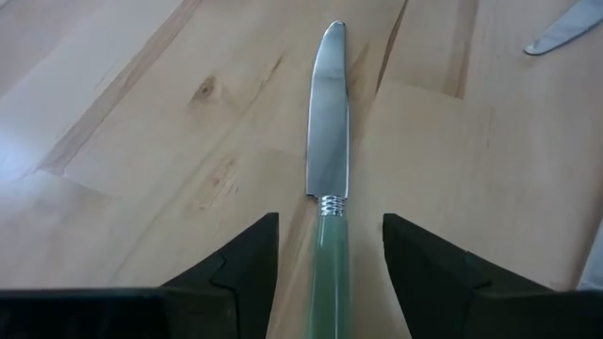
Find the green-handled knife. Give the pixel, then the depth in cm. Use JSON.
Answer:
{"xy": [330, 179], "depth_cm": 13.4}

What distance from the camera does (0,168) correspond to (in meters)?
0.13

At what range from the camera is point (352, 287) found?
11.6cm

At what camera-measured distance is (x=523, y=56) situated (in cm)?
17.5

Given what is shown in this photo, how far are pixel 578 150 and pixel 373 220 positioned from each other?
111 mm

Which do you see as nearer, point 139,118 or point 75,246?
point 75,246

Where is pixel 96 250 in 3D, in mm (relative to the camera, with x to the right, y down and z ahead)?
(-82, 31, 120)

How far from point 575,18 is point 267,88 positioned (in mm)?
200

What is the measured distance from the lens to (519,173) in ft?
0.46

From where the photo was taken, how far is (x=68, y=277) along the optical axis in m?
0.12

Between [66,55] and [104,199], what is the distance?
0.313 feet

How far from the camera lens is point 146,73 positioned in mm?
161

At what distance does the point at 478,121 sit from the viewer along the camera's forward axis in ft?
0.50

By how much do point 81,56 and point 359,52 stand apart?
0.504 ft

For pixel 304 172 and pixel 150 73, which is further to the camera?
pixel 150 73

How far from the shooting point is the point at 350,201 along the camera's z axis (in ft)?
0.43

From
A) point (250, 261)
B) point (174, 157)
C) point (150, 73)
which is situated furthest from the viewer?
point (150, 73)

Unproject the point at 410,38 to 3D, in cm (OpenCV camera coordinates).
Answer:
(6.3, -7.9, 17.9)
